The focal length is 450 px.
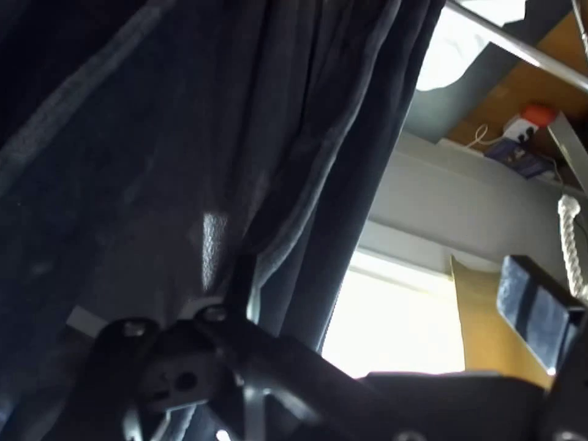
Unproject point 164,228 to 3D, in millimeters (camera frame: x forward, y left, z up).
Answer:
(373, 108, -6)

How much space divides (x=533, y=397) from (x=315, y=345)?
0.319m

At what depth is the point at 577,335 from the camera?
0.099 metres

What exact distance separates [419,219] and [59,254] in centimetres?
143.8

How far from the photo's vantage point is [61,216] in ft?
0.800

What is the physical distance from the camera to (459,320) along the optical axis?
4.207 ft

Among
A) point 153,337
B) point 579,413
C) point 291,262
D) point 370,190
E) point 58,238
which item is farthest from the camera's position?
point 370,190

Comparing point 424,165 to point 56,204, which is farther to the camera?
point 424,165

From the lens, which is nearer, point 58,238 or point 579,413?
point 579,413

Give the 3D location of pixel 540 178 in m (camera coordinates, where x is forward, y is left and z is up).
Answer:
(1.995, -1.093, 0.186)

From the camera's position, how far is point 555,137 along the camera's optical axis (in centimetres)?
176.0

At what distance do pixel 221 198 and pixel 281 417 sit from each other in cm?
34.1

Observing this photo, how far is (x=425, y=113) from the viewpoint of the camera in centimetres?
128.2

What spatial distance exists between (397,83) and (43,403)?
0.444 metres

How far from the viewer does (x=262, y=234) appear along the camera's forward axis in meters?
0.324

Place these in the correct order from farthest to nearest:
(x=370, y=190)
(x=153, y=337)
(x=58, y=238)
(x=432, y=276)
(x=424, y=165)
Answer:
(x=424, y=165) > (x=432, y=276) > (x=370, y=190) > (x=58, y=238) > (x=153, y=337)

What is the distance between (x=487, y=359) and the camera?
4.059ft

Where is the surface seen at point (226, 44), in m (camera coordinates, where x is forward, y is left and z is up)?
(0.482, 0.073, 0.189)

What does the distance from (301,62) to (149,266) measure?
274mm

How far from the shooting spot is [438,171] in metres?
1.766

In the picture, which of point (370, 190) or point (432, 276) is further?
point (432, 276)

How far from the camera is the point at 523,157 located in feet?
6.234

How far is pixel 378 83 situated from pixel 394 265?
951 millimetres
